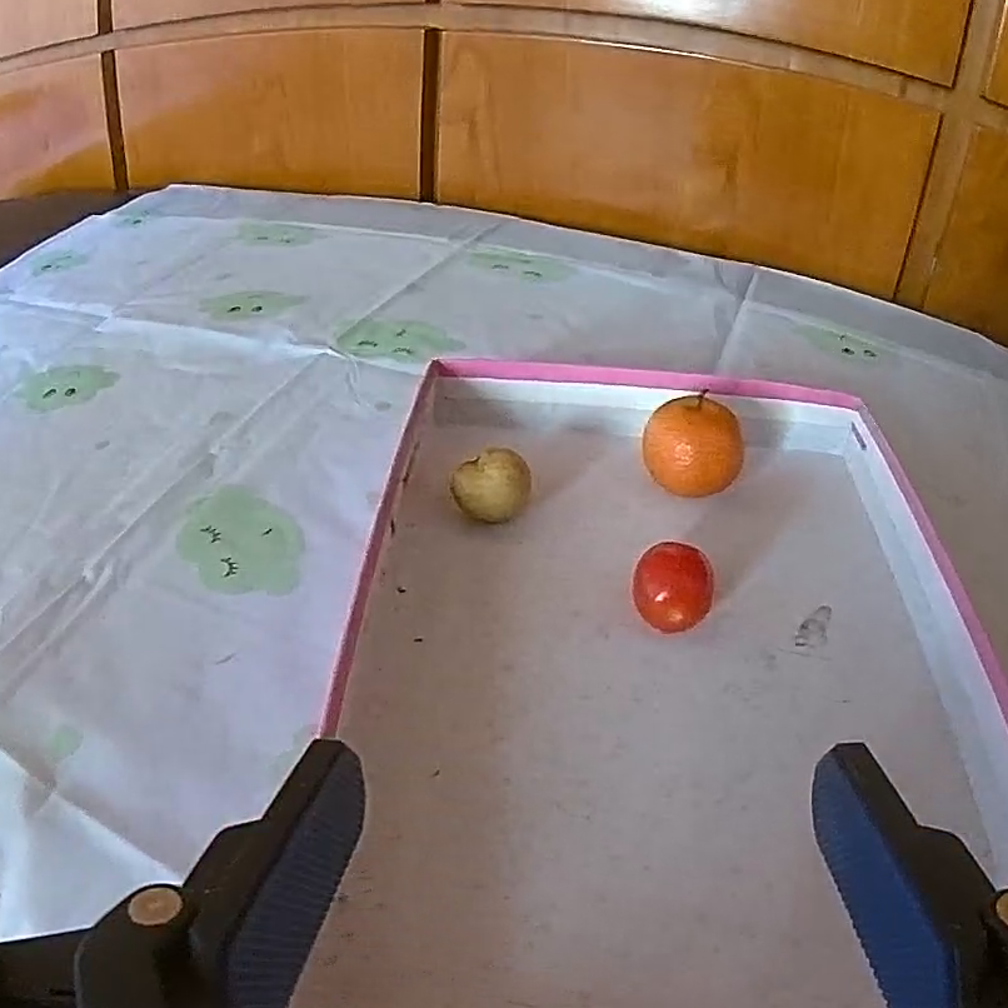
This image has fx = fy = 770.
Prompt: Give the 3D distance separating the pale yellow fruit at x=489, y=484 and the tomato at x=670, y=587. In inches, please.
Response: 2.9 in

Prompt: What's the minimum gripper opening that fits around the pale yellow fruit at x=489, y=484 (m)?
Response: 0.028 m

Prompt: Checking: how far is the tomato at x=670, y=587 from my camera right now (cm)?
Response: 23.1 cm

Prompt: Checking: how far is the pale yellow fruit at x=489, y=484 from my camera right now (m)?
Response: 0.259 m

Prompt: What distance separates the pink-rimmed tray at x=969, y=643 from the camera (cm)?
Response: 22.0 cm

